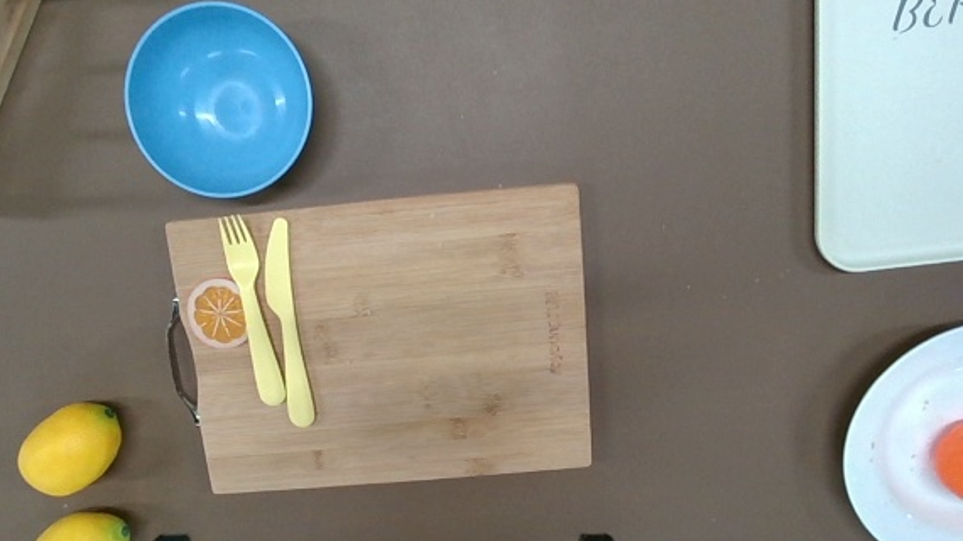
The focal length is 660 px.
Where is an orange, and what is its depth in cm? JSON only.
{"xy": [213, 310], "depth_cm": 53.4}
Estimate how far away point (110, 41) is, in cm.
51.0
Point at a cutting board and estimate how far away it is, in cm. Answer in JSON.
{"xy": [440, 303], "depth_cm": 53.1}
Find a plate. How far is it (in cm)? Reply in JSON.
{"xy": [908, 509], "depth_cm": 55.8}
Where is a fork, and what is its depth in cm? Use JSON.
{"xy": [240, 251], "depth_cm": 52.2}
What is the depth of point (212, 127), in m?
0.51
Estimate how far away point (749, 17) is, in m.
0.49
